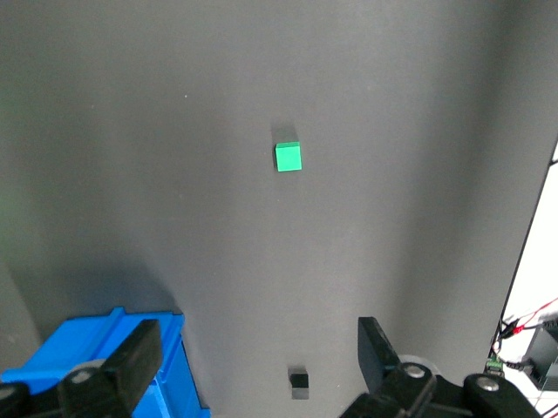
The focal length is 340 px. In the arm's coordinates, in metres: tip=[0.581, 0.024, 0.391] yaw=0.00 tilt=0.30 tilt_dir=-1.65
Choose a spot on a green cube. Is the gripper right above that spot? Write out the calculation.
Green cube: pixel (288, 151)
Where the gripper would land: (279, 162)
Gap right in the picture ≈ 0.013 m
Gap up in the picture ≈ 0.015 m
Picture right, in the arm's axes = (cos(yaw), sin(yaw)) = (cos(0.00), sin(0.00)) = (1.000, 0.000)
Picture up, in the arm's axes = (-sin(yaw), cos(yaw)) = (0.000, 1.000)
Move = gap right · picture right + gap up · picture up = 0.013 · (1.000, 0.000) + 0.015 · (0.000, 1.000) = (0.013, 0.015) m
Goal = tip + move = (0.581, 0.024) + (0.013, 0.015) = (0.594, 0.039) m
Distance to move = √(0.013² + 0.015²) = 0.01985 m
Lined up (within 0.02 m)? 0.01985 < 0.02, so yes
